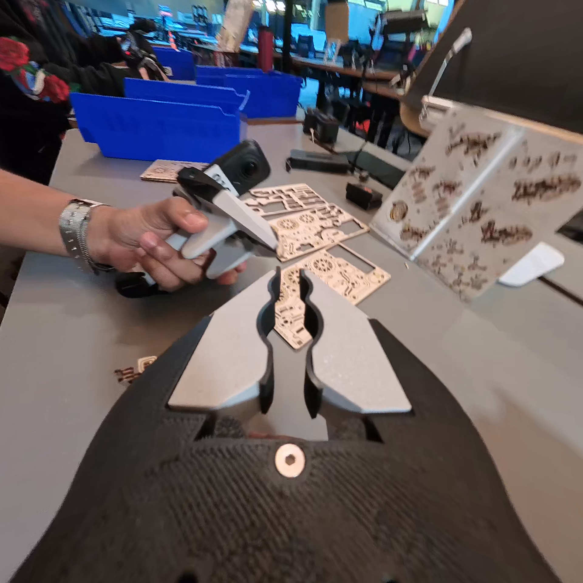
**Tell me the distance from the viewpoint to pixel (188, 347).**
8.1 centimeters.

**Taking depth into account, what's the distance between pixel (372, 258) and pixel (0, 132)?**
115.8 centimeters.

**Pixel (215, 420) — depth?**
6.2 centimeters.

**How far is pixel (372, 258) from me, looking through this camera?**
33.2 centimeters.

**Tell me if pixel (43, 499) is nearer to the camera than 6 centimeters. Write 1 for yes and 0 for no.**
0

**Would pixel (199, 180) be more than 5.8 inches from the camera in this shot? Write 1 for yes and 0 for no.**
1

